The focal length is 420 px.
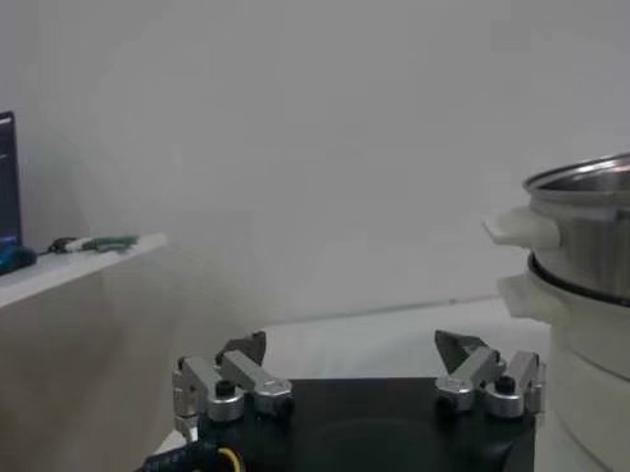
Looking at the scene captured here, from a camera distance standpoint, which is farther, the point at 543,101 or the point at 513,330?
the point at 543,101

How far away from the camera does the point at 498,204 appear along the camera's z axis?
2.186 feet

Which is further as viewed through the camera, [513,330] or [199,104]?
[199,104]

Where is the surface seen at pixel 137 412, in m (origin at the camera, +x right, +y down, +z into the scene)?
(-0.370, 0.369, 0.886)

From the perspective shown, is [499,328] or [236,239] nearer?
[499,328]

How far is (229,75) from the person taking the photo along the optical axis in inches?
27.80

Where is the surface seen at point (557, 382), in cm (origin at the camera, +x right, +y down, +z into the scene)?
(20.6, 12.5, 34.7)

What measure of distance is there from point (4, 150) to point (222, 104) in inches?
14.52

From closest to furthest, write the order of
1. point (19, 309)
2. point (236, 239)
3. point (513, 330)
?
point (513, 330) < point (236, 239) < point (19, 309)

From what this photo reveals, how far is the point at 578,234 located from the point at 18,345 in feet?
3.443

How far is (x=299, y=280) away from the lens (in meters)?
0.759

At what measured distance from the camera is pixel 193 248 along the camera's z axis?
0.784 meters

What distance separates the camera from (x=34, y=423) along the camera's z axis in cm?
94.2

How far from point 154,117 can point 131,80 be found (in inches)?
2.90

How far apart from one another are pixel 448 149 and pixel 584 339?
1.407ft

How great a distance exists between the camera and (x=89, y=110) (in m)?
0.767

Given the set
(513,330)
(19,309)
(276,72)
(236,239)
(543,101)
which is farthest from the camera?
(19,309)

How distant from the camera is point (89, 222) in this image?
0.814m

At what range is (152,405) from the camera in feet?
2.874

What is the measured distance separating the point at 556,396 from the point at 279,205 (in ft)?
1.661

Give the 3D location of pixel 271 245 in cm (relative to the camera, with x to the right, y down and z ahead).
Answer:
(-7.7, 1.7, 75.5)

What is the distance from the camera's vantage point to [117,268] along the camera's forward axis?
82.2 centimetres

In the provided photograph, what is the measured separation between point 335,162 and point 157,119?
32.3 cm
